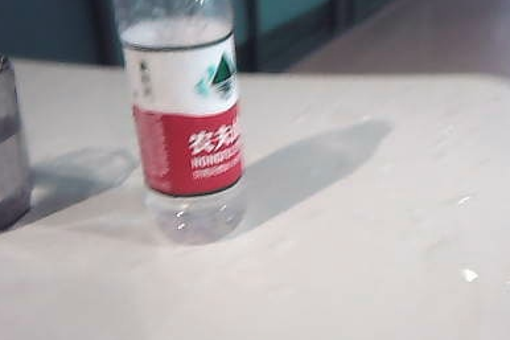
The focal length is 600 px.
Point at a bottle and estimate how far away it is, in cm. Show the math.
Pixel: (173, 9)
Edges: (122, 46), (233, 30)
Apparent size = √((233 - 122)² + (46 - 30)²) = 112 px
Physical size ≈ 6.1 cm
Depth = focal length × physical size / apparent size = 600 × 6.1 / 112 = 32.7 cm
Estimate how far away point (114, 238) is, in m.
0.39
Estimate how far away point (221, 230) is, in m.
0.37
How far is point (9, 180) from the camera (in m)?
0.39
